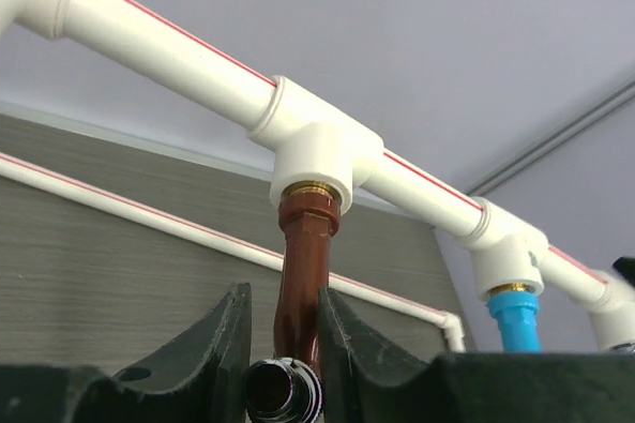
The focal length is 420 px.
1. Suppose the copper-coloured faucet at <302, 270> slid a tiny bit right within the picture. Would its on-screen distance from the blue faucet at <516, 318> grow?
no
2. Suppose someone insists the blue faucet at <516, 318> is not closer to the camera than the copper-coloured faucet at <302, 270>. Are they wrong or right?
right
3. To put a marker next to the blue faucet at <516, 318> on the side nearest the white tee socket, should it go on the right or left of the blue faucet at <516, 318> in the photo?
left
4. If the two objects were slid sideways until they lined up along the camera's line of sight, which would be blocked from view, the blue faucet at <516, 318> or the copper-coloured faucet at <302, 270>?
the blue faucet
